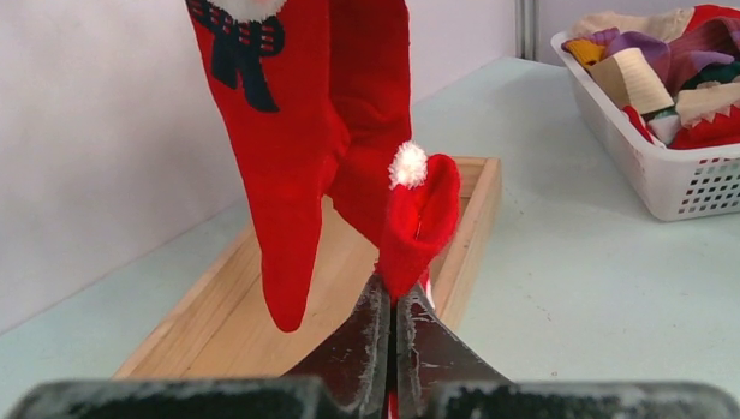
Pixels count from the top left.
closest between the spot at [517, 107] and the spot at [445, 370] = spot at [445, 370]
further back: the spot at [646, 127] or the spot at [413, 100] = spot at [413, 100]
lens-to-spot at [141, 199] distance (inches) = 23.7
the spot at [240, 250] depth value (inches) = 20.4
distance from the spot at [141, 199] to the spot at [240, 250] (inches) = 6.5
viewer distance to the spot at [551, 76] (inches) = 32.8
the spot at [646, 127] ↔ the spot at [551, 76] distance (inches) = 13.0
